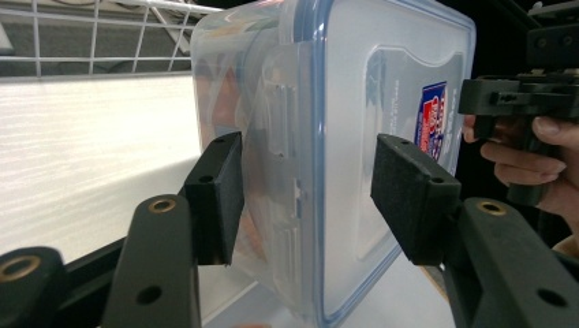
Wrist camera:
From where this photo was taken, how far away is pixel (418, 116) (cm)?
19.3cm
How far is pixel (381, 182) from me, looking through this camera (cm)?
11.4cm
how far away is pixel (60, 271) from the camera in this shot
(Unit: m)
0.062m
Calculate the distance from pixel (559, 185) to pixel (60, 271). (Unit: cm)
36.8cm
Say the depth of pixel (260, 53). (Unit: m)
0.109m
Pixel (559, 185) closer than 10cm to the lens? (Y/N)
N
